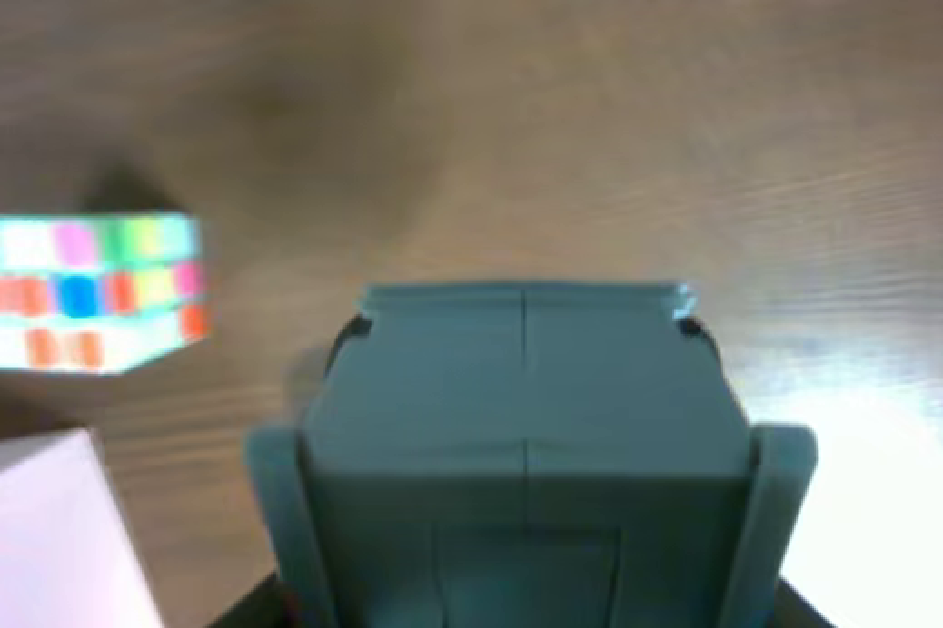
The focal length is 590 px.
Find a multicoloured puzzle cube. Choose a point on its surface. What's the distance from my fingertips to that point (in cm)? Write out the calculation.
Where the fingertips would meet: pixel (505, 541), depth ≈ 9.5 cm
Multicoloured puzzle cube: pixel (79, 289), depth ≈ 20.9 cm
Forward = object depth - fingertip depth = 20.9 - 9.5 = 11.4 cm
Right of the fingertips ≈ -15.3 cm
Down from the fingertips ≈ -4.7 cm
Straight-line distance = sqrt(forward^2 + right^2 + down^2) = sqrt(11.4^2 + (-15.3)^2 + (-4.7)^2) = 19.7 cm
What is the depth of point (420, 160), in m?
0.24
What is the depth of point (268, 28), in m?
0.24
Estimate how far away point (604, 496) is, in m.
0.06
